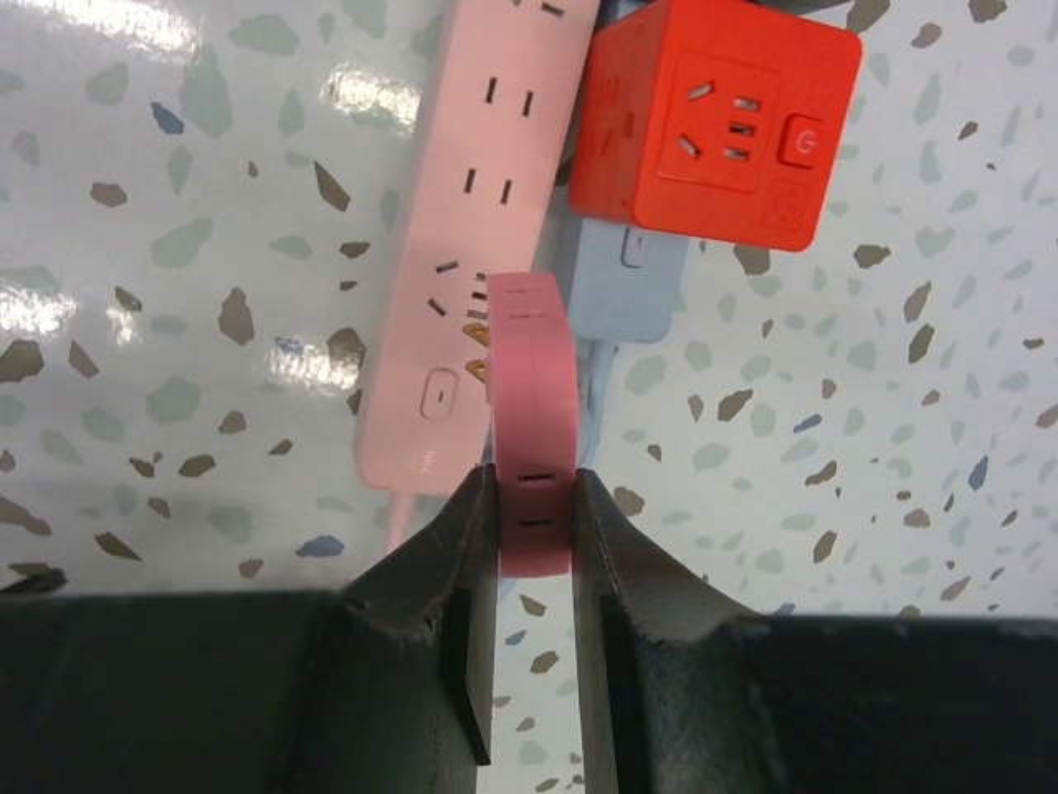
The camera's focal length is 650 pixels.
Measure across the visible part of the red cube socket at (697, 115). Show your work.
Physical size ~ 8.0 cm
Endpoints: (582, 95), (840, 140)
Apparent size = sqrt((840 - 582)**2 + (140 - 95)**2) = 262 px
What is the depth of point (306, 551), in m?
0.28
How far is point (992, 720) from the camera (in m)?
0.03
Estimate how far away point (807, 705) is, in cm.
3.1
